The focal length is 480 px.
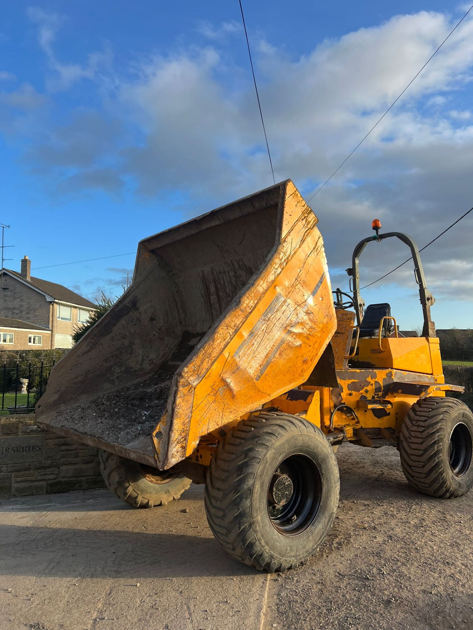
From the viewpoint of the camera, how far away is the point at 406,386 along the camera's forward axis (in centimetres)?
561

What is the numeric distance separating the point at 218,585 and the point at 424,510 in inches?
107

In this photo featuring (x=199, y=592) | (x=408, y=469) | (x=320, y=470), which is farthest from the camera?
(x=408, y=469)

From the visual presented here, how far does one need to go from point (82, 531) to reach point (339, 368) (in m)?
3.06

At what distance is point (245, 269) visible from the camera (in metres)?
4.95

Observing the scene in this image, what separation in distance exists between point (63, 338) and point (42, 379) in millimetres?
27024

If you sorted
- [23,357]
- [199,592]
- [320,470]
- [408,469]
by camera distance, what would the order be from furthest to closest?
[23,357] → [408,469] → [320,470] → [199,592]

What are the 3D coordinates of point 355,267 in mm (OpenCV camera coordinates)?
(1711, -680, 6816)

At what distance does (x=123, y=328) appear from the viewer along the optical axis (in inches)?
207

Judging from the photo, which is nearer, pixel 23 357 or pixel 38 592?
pixel 38 592

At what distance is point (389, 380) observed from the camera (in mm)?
5602

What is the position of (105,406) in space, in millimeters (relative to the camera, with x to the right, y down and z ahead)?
(-1281, 896, 4641)

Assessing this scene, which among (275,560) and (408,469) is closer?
(275,560)

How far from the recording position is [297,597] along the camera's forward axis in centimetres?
320

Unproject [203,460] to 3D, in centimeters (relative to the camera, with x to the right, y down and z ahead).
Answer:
(-28, 123, 402)

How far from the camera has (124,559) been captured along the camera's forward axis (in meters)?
3.85

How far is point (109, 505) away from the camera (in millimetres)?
5461

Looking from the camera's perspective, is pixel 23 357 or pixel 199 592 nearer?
pixel 199 592

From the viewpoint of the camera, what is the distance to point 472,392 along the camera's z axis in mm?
13188

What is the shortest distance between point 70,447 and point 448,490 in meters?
4.59

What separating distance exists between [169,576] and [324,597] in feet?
3.71

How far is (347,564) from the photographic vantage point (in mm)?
3680

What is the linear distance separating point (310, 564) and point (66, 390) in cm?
283
